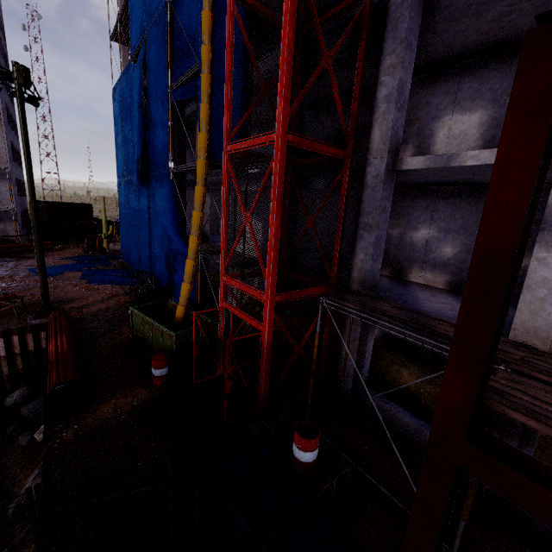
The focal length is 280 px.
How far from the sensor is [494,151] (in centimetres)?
583

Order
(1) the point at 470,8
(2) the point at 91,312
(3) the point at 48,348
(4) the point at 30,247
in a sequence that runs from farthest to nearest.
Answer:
(4) the point at 30,247 → (2) the point at 91,312 → (3) the point at 48,348 → (1) the point at 470,8

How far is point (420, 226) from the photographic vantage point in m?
10.8

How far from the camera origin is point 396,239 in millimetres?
11656

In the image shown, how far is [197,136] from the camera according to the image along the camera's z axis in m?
16.0

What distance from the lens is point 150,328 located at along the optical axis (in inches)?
434

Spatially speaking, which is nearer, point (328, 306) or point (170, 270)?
point (328, 306)

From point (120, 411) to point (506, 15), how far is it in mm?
15183

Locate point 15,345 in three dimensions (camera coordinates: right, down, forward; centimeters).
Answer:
(-1229, 327, 1300)

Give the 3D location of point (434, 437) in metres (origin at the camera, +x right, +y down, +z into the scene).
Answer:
(1.84, 1.88, 3.20)

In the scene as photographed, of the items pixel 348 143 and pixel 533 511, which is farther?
pixel 348 143

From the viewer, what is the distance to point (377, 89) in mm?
7406

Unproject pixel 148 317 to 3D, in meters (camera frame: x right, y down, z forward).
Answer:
(-5.08, 1.67, 11.02)

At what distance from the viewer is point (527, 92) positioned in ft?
7.66

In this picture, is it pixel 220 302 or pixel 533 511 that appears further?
pixel 220 302

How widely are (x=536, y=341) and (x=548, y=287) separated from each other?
1067 mm

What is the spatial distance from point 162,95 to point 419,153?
13.7m

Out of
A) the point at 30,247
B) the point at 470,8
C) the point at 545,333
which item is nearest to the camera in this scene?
the point at 545,333

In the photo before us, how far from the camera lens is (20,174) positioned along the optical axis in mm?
37688

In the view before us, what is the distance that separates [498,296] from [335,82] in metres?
6.84

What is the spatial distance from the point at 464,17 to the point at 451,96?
105 inches

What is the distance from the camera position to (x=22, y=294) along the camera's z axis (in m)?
17.1

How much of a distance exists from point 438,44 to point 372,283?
7.62 metres
